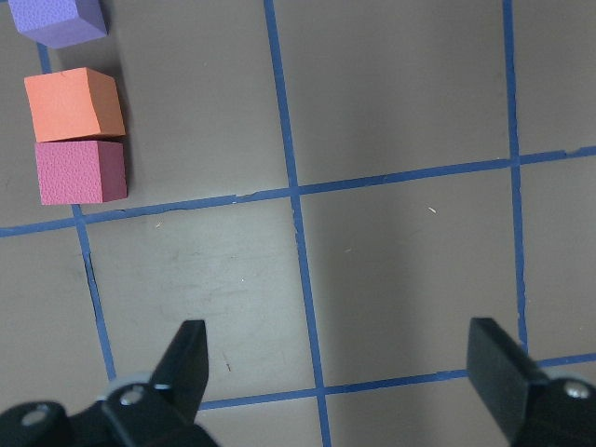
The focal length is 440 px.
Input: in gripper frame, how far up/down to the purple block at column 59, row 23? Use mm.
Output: The up/down offset of the purple block at column 59, row 23 from the tool axis, in the end effector's frame, is 167 mm up.
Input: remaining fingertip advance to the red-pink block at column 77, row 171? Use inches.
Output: Around 10.3 in forward.
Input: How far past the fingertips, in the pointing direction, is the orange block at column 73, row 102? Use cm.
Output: That'd be 26.5 cm.
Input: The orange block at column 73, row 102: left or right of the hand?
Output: Looks like left.
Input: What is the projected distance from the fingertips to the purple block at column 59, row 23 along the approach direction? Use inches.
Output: 10.6 in ahead.
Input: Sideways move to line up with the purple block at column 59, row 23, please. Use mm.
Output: 242 mm left, roughly.
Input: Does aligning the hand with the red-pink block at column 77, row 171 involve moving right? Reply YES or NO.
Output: NO.
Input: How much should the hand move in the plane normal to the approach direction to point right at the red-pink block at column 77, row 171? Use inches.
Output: It's 9.2 in left and 1.3 in up in the gripper's frame.
